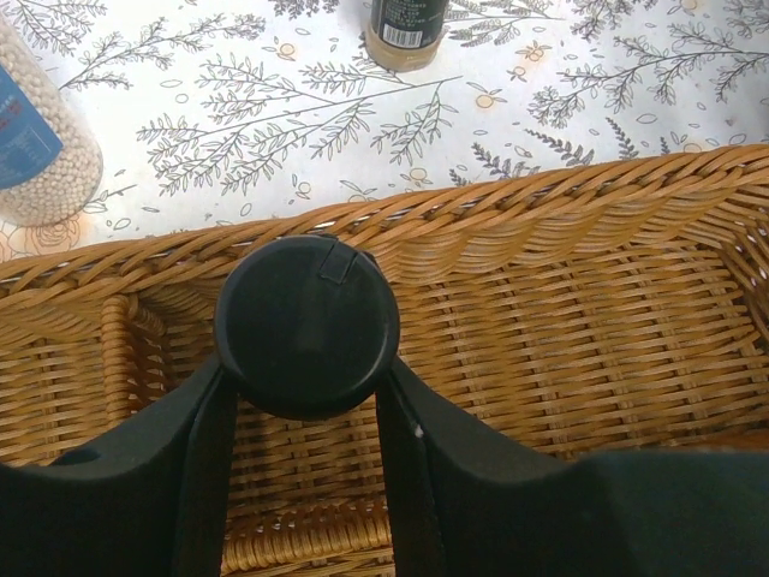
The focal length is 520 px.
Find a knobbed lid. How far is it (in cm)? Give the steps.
Pixel: (305, 307)
Endpoints: (215, 327), (398, 327)
Apparent size = 398 - 215 = 183 px
Actual size: about 3.9 cm
Depth = focal length * actual size / apparent size = 520 * 3.9 / 183 = 11.1 cm
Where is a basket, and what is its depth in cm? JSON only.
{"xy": [609, 293], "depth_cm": 22.5}
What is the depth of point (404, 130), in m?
0.261
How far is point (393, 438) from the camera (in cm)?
11.4
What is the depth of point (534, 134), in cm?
26.1
